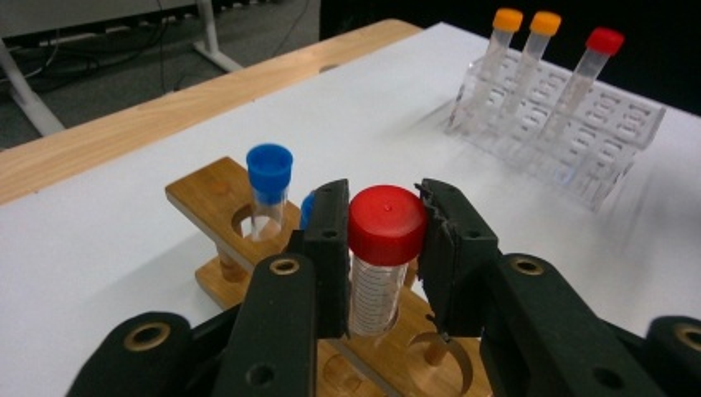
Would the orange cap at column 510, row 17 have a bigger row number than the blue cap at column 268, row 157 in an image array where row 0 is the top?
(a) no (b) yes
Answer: (a) no
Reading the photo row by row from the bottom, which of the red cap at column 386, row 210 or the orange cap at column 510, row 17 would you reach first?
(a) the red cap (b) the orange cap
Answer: (a) the red cap
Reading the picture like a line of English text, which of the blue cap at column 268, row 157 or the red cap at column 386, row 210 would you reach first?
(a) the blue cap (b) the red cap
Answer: (a) the blue cap
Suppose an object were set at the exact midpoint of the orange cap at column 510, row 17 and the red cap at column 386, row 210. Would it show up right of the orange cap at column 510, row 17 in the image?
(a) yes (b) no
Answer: (b) no
